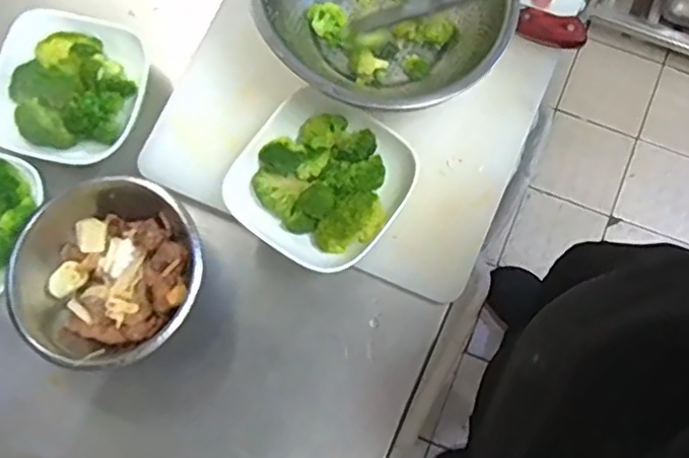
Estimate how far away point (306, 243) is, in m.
0.586
